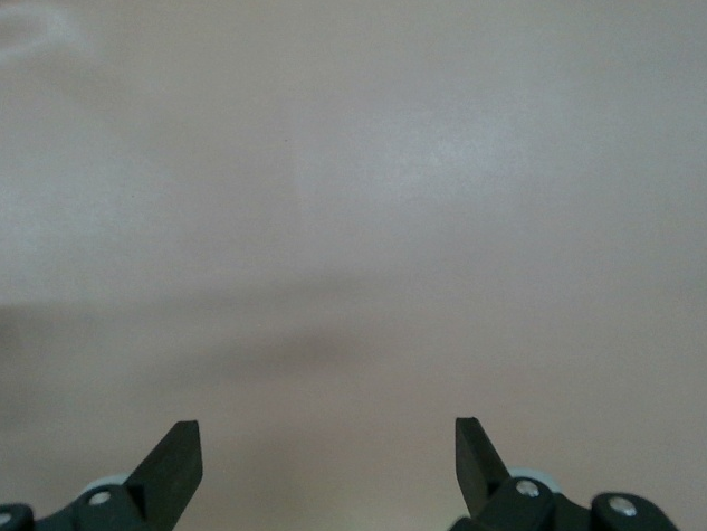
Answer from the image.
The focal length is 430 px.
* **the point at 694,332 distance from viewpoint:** 62.2 centimetres
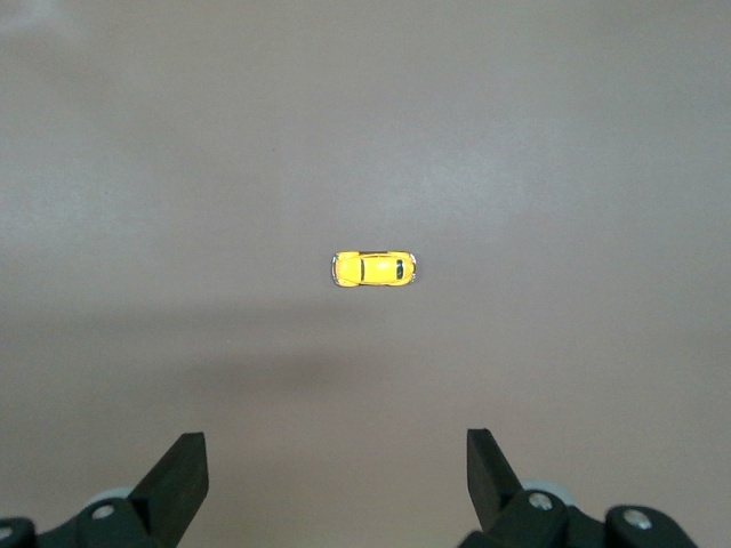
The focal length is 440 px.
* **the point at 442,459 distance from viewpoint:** 63.9 centimetres
